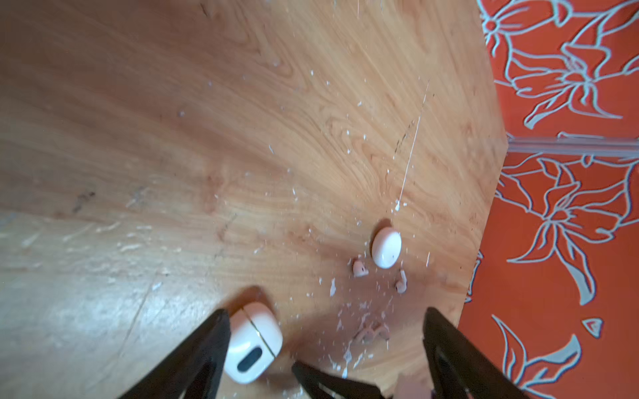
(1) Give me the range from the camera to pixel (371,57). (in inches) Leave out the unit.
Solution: 9.1
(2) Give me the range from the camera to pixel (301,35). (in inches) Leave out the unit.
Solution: 6.9
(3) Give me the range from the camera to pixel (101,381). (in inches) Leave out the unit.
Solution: 5.0
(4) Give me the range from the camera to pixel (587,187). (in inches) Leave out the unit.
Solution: 24.7
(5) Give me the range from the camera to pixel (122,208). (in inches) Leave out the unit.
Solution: 4.8
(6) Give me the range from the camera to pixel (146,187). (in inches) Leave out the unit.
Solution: 5.0
